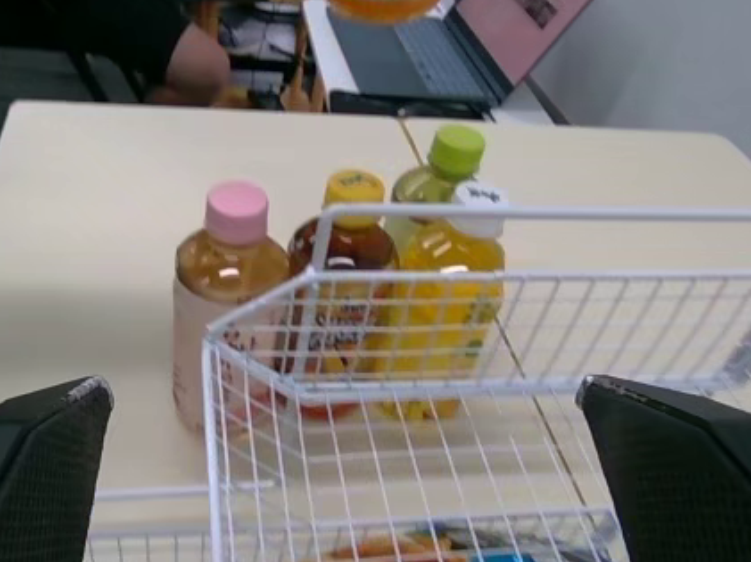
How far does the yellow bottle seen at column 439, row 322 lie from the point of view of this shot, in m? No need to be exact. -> Looks like 0.34 m.
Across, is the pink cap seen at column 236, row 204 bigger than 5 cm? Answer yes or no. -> no
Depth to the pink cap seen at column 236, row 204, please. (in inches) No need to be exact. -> I'd say 14 in.
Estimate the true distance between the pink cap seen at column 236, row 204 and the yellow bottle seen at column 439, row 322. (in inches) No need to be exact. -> approx 5 in
